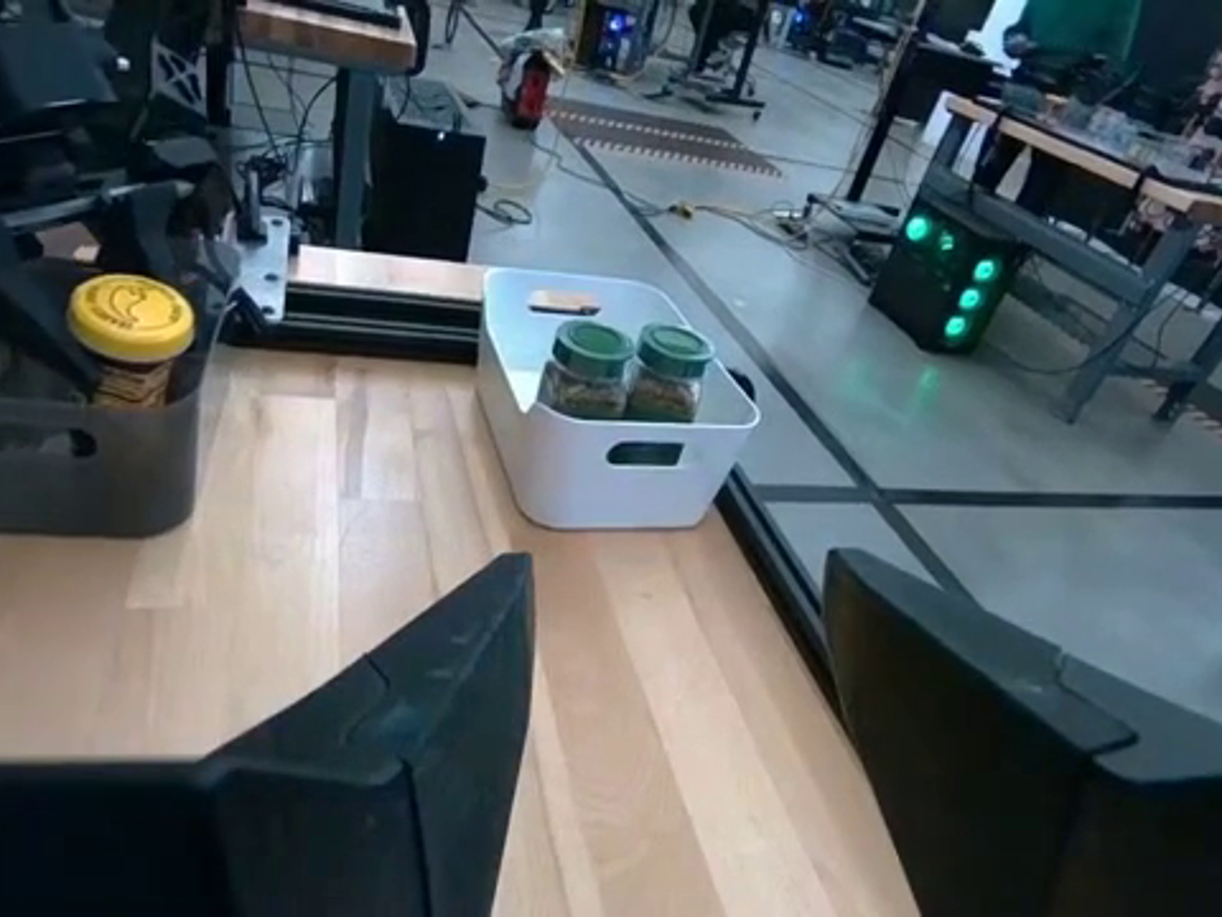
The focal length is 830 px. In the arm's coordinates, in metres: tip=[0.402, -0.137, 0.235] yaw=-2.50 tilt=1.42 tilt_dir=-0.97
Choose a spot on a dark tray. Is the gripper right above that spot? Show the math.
Dark tray: at (21, 447)
Going straight down, the gripper lands: below the image
Error right in the image ≈ -0.233 m
Error up in the image ≈ 0.239 m
Image right, in the arm's axes = (cos(yaw), sin(yaw)) = (cos(-2.50), sin(-2.50)) = (-0.801, -0.598)
Image up, in the arm's axes = (-sin(yaw), cos(yaw)) = (0.598, -0.801)
Move = error right · image right + error up · image up = -0.233 · (-0.801, -0.598) + 0.239 · (0.598, -0.801) = (0.330, -0.052) m
Goal = tip + move = (0.402, -0.137) + (0.330, -0.052) = (0.732, -0.189) m
Distance to move = √(0.330² + (-0.052)²) = 0.334 m
Lined up (within 0.02 m)? 0.334 ≥ 0.02, so no
